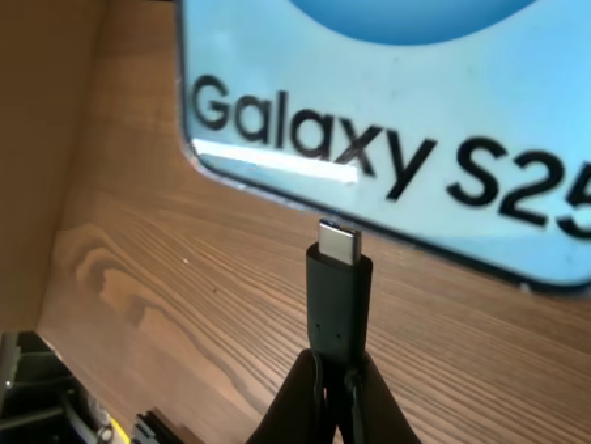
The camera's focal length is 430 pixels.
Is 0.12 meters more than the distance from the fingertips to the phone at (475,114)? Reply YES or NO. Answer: YES.
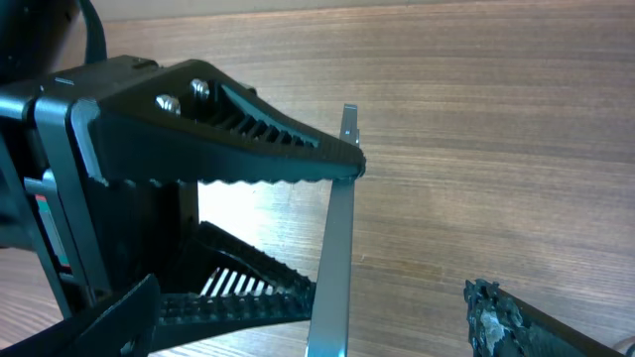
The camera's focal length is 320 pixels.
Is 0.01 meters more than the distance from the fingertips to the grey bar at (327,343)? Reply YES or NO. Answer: NO.
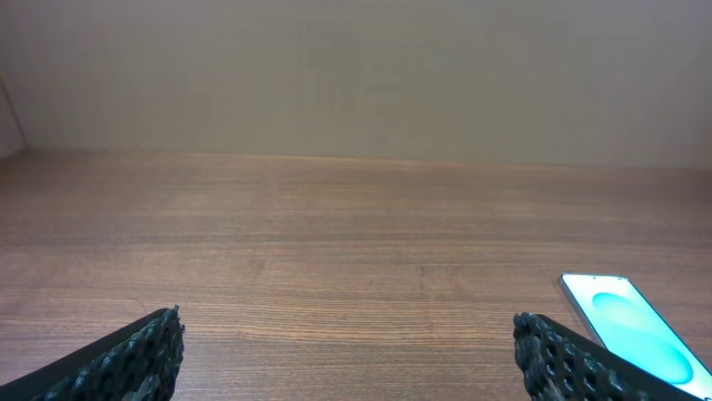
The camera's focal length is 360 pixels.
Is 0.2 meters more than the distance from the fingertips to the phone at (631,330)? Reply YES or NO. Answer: NO.
